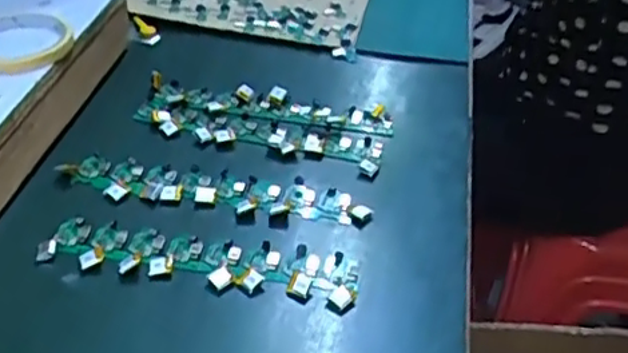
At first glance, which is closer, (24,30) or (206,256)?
(206,256)

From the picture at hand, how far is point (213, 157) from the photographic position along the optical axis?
0.617 meters

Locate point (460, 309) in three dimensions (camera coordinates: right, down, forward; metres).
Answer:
(0.099, 0.090, 0.515)

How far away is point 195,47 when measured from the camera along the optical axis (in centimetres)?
82.3

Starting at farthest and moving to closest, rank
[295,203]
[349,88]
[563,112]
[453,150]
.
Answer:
[563,112] > [349,88] > [453,150] > [295,203]

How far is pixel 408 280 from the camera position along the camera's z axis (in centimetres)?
52.2

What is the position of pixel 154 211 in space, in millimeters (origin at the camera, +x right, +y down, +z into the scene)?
(-125, 28, 582)

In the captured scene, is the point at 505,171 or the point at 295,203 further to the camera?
the point at 505,171

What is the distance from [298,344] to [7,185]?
0.814 feet

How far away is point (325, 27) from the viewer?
0.835 meters

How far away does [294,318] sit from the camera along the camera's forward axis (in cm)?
49.8

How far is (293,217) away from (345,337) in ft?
0.392

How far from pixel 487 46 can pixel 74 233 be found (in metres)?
1.974

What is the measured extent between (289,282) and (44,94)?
25.8cm

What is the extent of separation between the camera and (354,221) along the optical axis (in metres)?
0.573

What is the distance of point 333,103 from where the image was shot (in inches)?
31.50

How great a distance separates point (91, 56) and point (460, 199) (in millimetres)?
363

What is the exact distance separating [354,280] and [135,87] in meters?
0.391

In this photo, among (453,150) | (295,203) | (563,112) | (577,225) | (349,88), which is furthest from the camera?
(577,225)

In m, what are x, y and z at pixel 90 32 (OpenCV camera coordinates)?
(-0.205, -0.132, 0.676)

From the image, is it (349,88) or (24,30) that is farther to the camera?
(349,88)

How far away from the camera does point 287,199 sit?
58.3 cm

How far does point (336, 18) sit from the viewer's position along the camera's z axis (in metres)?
0.855
